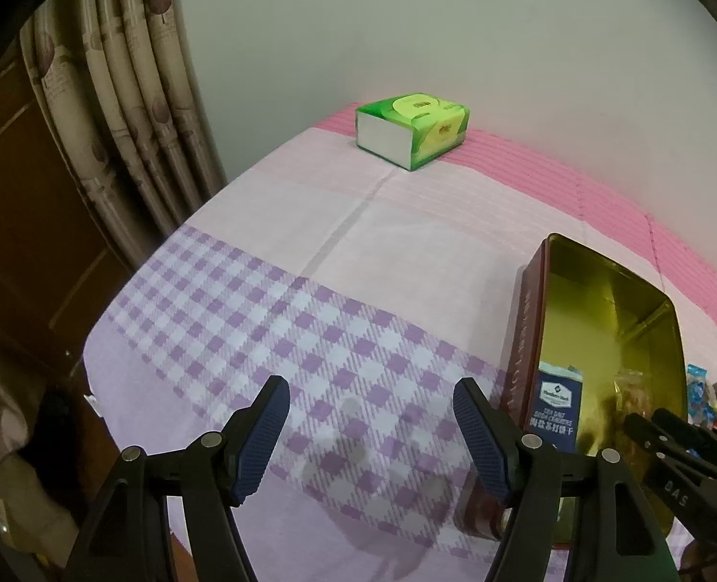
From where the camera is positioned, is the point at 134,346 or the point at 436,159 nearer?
the point at 134,346

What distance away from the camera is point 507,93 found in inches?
13.33

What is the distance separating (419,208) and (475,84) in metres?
0.278

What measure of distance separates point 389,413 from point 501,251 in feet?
0.604

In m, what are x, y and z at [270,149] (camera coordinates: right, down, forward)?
(-0.233, -0.371, 0.690)

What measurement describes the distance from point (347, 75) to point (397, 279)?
1.476 ft

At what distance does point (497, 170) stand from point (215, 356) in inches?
15.37

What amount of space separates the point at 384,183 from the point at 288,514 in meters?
0.320

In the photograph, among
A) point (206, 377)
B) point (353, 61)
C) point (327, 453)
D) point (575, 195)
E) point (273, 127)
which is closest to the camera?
point (327, 453)

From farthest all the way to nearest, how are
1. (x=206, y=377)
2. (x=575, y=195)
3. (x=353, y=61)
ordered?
(x=353, y=61)
(x=575, y=195)
(x=206, y=377)

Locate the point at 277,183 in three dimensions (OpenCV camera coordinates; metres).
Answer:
(-0.095, -0.125, 0.320)

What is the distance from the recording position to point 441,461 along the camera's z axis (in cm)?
15.7

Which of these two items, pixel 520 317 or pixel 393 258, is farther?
pixel 393 258

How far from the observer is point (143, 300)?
0.229 m

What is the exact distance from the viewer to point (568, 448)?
5.47 inches

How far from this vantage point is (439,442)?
0.165 meters

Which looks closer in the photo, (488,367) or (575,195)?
(488,367)

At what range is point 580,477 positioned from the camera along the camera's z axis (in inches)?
2.05

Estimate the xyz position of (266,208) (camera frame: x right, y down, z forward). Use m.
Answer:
(-0.098, -0.088, 0.293)

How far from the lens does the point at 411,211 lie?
0.287 metres

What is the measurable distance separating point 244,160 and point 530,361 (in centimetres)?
87.0

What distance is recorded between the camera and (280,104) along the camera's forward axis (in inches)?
22.20

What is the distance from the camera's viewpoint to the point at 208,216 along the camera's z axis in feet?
0.956
